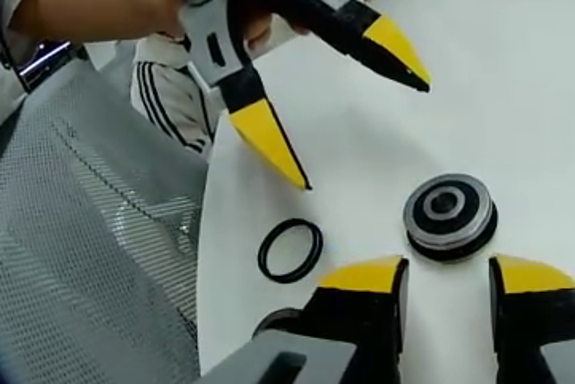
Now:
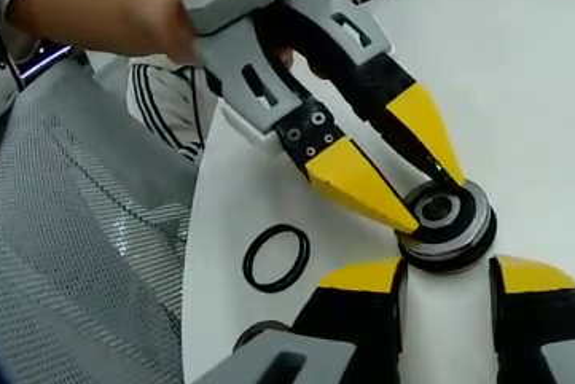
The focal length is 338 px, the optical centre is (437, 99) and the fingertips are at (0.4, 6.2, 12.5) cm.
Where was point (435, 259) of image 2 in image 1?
[440, 248]
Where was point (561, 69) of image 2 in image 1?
[562, 72]
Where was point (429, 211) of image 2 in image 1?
[435, 204]
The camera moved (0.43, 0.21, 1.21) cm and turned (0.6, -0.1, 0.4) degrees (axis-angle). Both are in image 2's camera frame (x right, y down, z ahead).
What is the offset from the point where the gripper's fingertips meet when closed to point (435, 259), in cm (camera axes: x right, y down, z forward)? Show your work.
Same point in image 1: (440, 248)
Lens distortion: too large to triangulate
Depth ~ 12.3 cm
Right of the camera ~ -0.1 cm
Down from the camera ~ 6.3 cm
From the fingertips = (right, down, depth) - fingertips = (-0.1, 6.3, 12.3) - (0.4, 6.2, 12.5) = (-0.5, 0.1, -0.2) cm
Between the fingers? yes
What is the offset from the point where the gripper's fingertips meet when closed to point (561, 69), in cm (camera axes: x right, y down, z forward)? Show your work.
Same point in image 1: (562, 72)
Lens distortion: small
Corrected for the turn = (562, 72) rotated by (-0.6, 0.1, -0.4) degrees = (562, 75)
Parallax in y = 75 - 69 = 6 px, too small to triangulate
Depth ~ 23.2 cm
Right of the camera ~ 8.9 cm
Down from the camera ~ -2.2 cm
From the fingertips = (right, down, depth) - fingertips = (8.9, -2.2, 23.2) - (0.4, 6.2, 12.5) = (8.5, -8.4, 10.7) cm
Between the fingers? no
